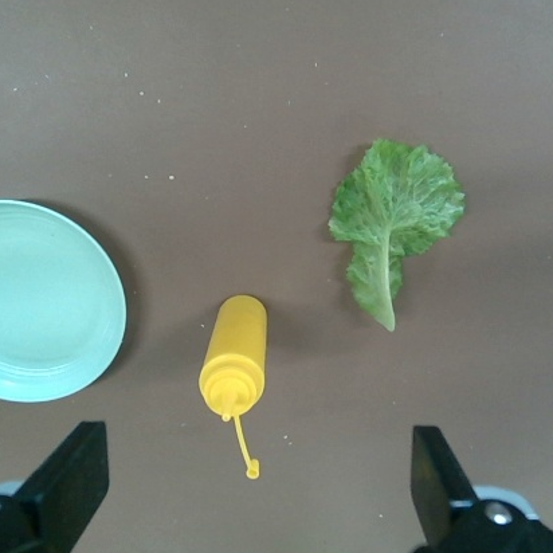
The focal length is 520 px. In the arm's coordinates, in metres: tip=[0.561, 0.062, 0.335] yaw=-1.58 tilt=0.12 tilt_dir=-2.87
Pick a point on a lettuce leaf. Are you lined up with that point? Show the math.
Lettuce leaf: at (400, 202)
Spot straight below the gripper: (271, 230)
Offset right in the picture ≈ 0.117 m
Offset up in the picture ≈ 0.027 m
Picture right, in the arm's axes = (cos(yaw), sin(yaw)) = (cos(-1.58), sin(-1.58)) = (-0.009, -1.000)
Picture up, in the arm's axes = (-sin(yaw), cos(yaw)) = (1.000, -0.009)
Move = offset right × picture right + offset up × picture up = 0.117 × (-0.009, -1.000) + 0.027 × (1.000, -0.009) = (0.026, -0.117) m
Goal = tip + move = (0.561, 0.062) + (0.026, -0.117) = (0.587, -0.055) m
Distance to move = √(0.026² + (-0.117)²) = 0.120 m
Lined up (within 0.02 m)? 0.120 ≥ 0.02, so no
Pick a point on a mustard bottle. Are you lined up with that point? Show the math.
Mustard bottle: at (234, 367)
Spot straight below the gripper: (271, 230)
Offset right in the picture ≈ -0.027 m
Offset up in the picture ≈ -0.069 m
Picture right, in the arm's axes = (cos(yaw), sin(yaw)) = (cos(-1.58), sin(-1.58)) = (-0.009, -1.000)
Picture up, in the arm's axes = (-sin(yaw), cos(yaw)) = (1.000, -0.009)
Move = offset right × picture right + offset up × picture up = -0.027 × (-0.009, -1.000) + (-0.069) × (1.000, -0.009) = (-0.069, 0.028) m
Goal = tip + move = (0.561, 0.062) + (-0.069, 0.028) = (0.492, 0.090) m
Distance to move = √((-0.069)² + 0.028²) = 0.074 m
Lined up (within 0.02 m)? 0.074 ≥ 0.02, so no
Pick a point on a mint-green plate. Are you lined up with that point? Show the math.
Mint-green plate: at (16, 298)
Spot straight below the gripper: (271, 230)
Offset right in the picture ≈ -0.244 m
Offset up in the picture ≈ -0.061 m
Picture right, in the arm's axes = (cos(yaw), sin(yaw)) = (cos(-1.58), sin(-1.58)) = (-0.009, -1.000)
Picture up, in the arm's axes = (-sin(yaw), cos(yaw)) = (1.000, -0.009)
Move = offset right × picture right + offset up × picture up = -0.244 × (-0.009, -1.000) + (-0.061) × (1.000, -0.009) = (-0.059, 0.245) m
Goal = tip + move = (0.561, 0.062) + (-0.059, 0.245) = (0.502, 0.307) m
Distance to move = √((-0.059)² + 0.245²) = 0.252 m
Lined up (within 0.02 m)? 0.252 ≥ 0.02, so no
